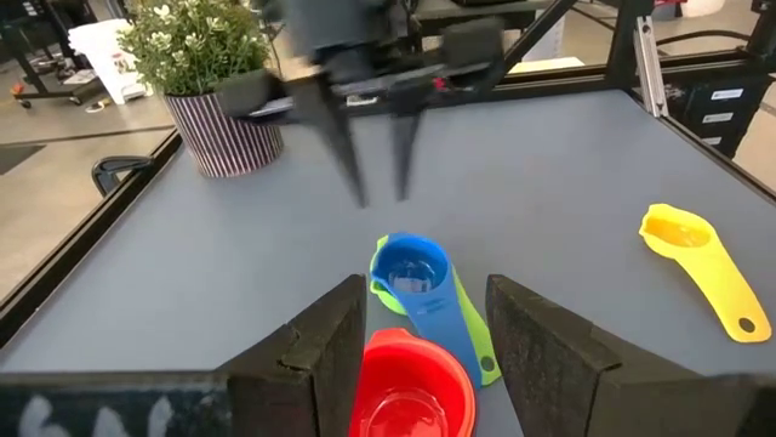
What side-to-side motion aligns the claw with the yellow handle at pixel x=680, y=236 in centimetres? Format: JSON Positive means right.
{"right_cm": 24.0}
In a straight line, how far is the red cup from the fingertips in centimetres? Format: JSON
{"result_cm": 15.8}
